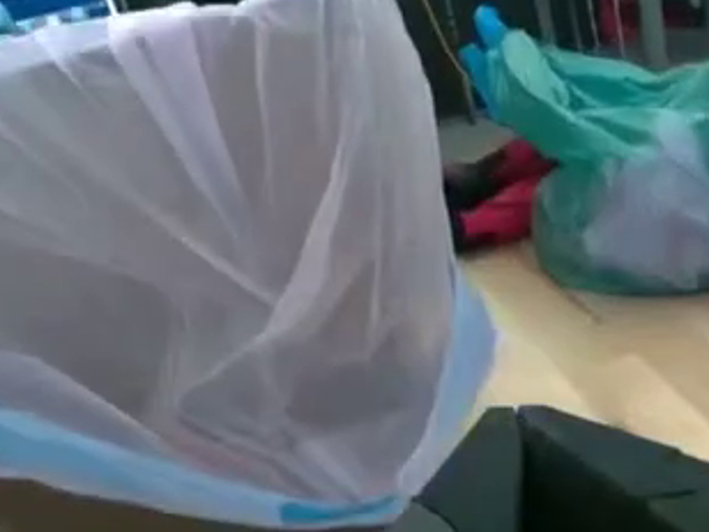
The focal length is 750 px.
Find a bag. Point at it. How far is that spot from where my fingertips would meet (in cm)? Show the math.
Where the fingertips would meet: pixel (514, 433), depth ≈ 10.9 cm
Bag: pixel (79, 259), depth ≈ 19.5 cm
Forward = object depth - fingertip depth = 19.5 - 10.9 = 8.6 cm
Right of the fingertips ≈ -10.6 cm
Down from the fingertips ≈ -3.1 cm
Total distance = √(forward² + right² + down²) = √(8.6² + (-10.6)² + (-3.1)²) = 14.0 cm
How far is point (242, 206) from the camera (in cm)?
19.6
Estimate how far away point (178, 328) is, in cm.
20.2
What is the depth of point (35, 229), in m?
0.192
